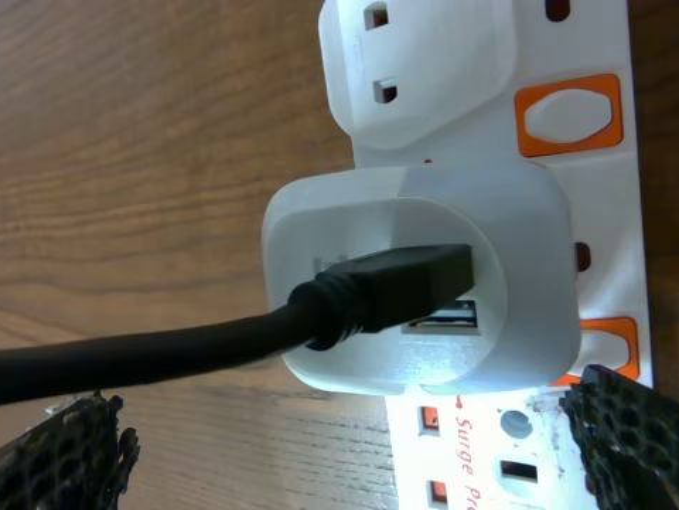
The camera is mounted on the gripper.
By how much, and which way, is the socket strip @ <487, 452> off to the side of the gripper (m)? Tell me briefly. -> Should be 0.043 meters to the right.
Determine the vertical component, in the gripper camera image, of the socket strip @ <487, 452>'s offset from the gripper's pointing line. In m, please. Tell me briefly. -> It's 0.028 meters down.
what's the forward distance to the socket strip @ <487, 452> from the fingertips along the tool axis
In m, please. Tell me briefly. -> The socket strip @ <487, 452>: 0.017 meters.
